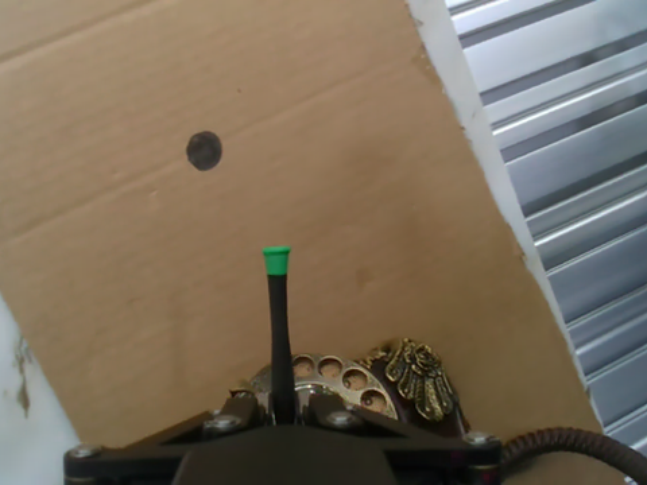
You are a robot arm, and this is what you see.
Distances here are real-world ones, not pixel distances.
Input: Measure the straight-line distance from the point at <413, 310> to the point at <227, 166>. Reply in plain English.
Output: Going straight from the point at <413, 310> to the point at <227, 166> covers 14.6 cm.
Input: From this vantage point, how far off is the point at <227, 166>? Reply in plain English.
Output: The distance between the lens and the point at <227, 166> is 35.6 cm.
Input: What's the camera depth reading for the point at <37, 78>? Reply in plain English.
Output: In this image, the depth of the point at <37, 78> is roughly 32.9 cm.
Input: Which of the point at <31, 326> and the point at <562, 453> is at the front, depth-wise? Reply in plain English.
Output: Of the point at <31, 326> and the point at <562, 453>, the camera is closer to the point at <31, 326>.
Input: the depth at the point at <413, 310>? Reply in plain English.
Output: In camera coordinates, the point at <413, 310> has a depth of 38.6 cm.
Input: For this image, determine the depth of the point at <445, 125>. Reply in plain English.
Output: The point at <445, 125> lies at roughly 39.5 cm from the camera.
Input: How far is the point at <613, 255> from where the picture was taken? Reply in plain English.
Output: The distance between the lens and the point at <613, 255> is 43.6 cm.
